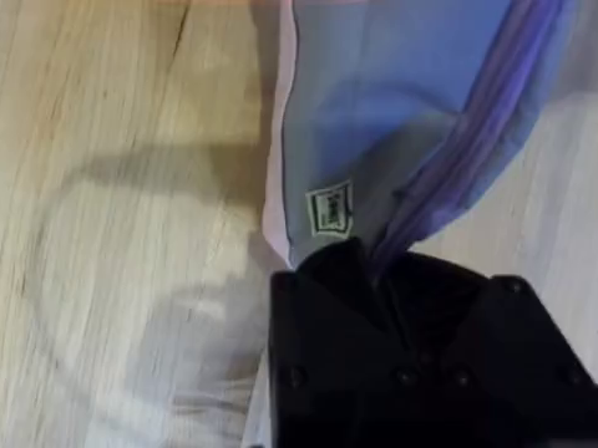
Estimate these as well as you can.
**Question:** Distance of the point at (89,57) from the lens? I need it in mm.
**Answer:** 257 millimeters or so.

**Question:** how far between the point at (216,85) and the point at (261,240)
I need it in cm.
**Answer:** Best guess: 9.6 centimeters.

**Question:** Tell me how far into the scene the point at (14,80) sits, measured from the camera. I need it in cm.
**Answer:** Close to 25.2 centimeters.

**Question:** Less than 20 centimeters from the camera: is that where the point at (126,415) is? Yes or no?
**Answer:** no

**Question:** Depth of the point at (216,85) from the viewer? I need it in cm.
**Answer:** Depth: 26.7 centimeters.

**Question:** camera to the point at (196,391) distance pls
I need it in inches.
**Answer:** Estimated at 10.5 inches.

